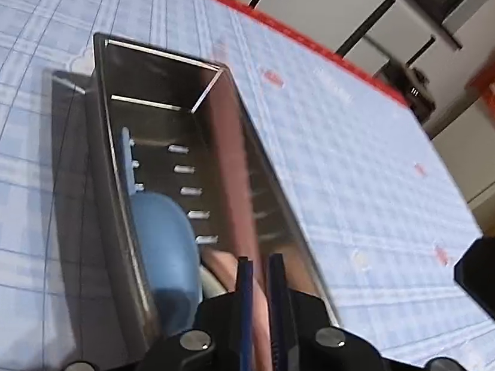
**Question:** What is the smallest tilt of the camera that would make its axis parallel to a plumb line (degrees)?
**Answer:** 52 deg

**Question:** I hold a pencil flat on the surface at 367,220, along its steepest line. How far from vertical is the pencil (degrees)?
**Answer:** 90 deg

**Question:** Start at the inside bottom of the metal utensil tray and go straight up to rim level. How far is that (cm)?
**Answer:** 4.0 cm

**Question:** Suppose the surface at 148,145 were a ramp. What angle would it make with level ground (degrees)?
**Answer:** 2 deg

